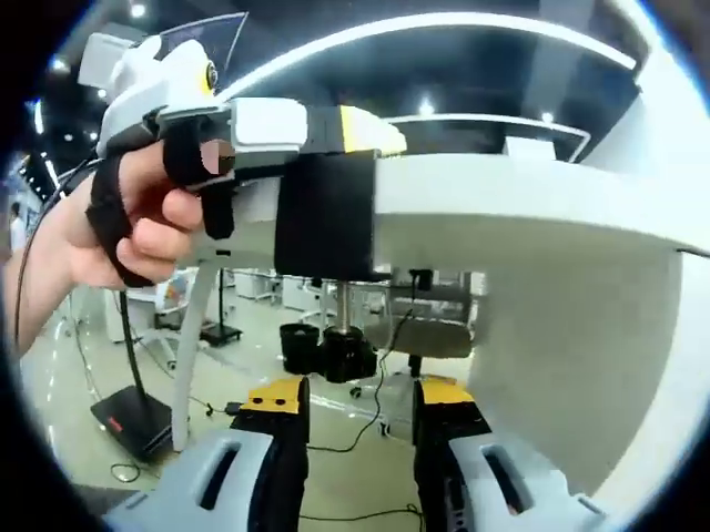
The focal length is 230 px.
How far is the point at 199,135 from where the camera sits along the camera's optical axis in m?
0.07

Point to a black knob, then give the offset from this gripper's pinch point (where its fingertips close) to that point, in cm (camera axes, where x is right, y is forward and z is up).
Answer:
[331, 353], offset (-2.9, -1.4, 1.1)

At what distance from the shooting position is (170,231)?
0.09 meters

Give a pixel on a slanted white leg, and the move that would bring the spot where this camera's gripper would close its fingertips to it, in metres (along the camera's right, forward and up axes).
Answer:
(189, 355), offset (-0.539, 0.388, -0.210)

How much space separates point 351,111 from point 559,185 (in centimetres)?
9.8

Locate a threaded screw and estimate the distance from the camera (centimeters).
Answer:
(341, 309), 12.1 centimeters

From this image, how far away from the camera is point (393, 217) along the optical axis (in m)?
0.10

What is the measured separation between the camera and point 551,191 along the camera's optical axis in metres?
0.06

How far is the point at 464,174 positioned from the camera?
77 mm

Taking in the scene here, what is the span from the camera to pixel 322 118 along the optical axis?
0.09m

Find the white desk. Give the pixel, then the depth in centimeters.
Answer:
[521, 204], 6.9 centimeters

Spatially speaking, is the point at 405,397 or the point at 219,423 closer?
the point at 219,423

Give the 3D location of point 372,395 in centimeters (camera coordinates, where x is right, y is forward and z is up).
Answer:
(3.3, 111.3, -68.3)

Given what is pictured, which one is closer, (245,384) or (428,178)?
(428,178)

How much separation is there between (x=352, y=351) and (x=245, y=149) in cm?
10.5

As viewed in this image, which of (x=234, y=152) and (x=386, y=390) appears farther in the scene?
(x=386, y=390)

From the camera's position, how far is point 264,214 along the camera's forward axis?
4.47 inches

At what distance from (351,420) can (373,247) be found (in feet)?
3.47

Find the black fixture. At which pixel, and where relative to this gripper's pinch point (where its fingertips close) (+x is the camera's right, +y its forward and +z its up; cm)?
(324, 217), offset (-2.9, -3.2, 7.6)

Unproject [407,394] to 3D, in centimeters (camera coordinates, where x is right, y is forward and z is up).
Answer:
(21.6, 107.7, -66.2)

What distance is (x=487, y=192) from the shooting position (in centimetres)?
7.4
